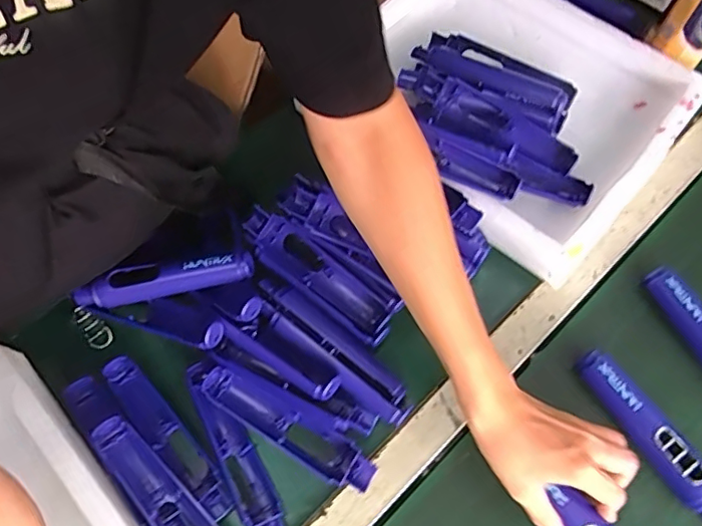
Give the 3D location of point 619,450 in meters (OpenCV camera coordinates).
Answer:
(0.210, 0.146, 0.446)

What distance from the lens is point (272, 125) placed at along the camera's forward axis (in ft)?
2.322

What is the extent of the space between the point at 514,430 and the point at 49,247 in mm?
393

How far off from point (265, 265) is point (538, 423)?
0.293m

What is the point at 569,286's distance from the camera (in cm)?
58.4

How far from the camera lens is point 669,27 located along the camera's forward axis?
2.145 feet

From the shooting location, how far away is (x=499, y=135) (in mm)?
606

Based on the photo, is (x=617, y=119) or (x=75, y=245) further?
(x=617, y=119)

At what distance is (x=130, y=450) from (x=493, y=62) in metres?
0.562

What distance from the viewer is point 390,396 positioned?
1.697 ft

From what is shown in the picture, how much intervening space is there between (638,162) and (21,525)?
2.149 ft

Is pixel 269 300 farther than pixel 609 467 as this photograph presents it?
Yes

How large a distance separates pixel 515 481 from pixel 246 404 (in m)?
0.251

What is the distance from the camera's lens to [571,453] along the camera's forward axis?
42.3 cm

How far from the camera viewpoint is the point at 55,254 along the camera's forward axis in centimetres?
47.0

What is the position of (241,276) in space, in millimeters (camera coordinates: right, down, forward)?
(-106, 13, 550)

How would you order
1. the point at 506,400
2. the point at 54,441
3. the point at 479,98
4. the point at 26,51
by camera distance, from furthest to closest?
the point at 479,98
the point at 54,441
the point at 506,400
the point at 26,51

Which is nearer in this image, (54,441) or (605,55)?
(54,441)

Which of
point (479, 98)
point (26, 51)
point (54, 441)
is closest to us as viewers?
point (26, 51)

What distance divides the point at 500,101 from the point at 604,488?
387 millimetres

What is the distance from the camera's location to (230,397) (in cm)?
54.2

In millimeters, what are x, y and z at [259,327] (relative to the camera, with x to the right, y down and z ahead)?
(-88, 62, 548)

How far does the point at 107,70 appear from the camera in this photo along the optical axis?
0.336 metres
